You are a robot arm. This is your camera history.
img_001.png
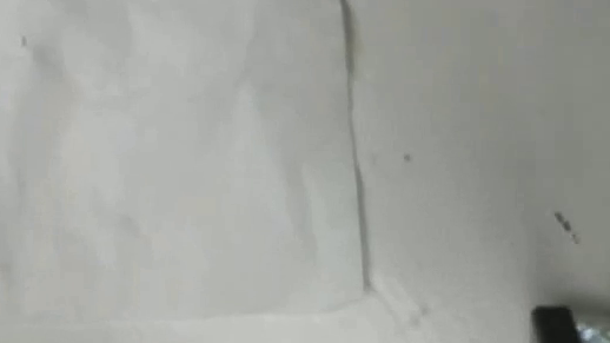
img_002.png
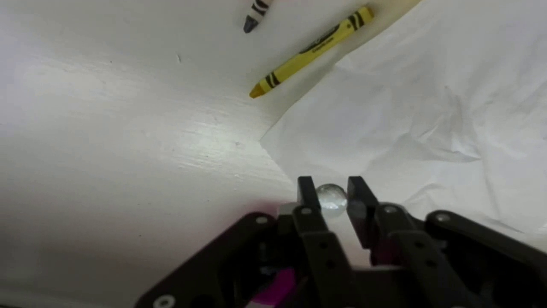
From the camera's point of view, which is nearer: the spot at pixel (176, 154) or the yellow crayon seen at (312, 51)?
the yellow crayon seen at (312, 51)
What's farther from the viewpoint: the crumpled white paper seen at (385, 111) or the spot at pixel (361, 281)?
the crumpled white paper seen at (385, 111)
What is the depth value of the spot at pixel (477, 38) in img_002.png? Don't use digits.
eighteen centimetres
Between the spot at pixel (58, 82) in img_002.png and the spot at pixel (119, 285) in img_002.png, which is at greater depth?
the spot at pixel (119, 285) in img_002.png
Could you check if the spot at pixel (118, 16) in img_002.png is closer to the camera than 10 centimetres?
no
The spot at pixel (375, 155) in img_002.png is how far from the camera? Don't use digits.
twenty-two centimetres
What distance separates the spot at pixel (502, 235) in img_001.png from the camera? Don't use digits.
seventeen centimetres
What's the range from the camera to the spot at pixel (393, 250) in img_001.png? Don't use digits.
seventeen centimetres
